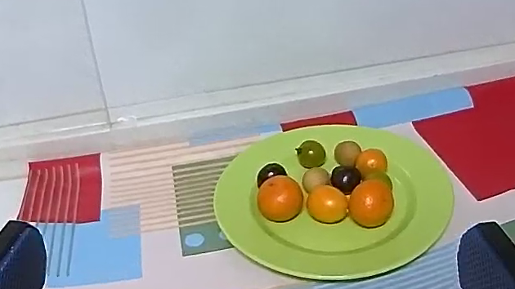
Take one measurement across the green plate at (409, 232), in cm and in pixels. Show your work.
Real size ~ 21.7 cm
Opposite edges: (213, 203), (454, 203)
Size in pixels = 454 - 213 = 241 px
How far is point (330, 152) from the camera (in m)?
0.517
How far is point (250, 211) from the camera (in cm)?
44.2
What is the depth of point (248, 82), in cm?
56.1
